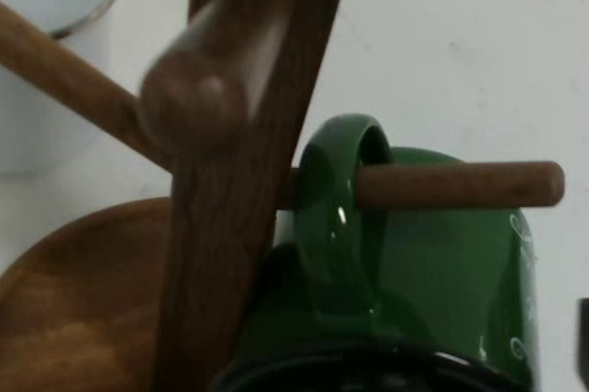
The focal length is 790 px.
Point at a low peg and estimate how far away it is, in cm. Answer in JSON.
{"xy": [459, 184], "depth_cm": 16.0}
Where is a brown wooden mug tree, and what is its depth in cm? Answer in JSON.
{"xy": [236, 199], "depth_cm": 15.8}
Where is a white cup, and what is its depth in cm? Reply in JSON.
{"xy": [20, 116], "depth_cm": 26.8}
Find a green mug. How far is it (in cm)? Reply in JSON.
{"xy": [441, 265], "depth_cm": 18.3}
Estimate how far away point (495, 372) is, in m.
0.170
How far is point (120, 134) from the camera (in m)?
0.159
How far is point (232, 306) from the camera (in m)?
0.192
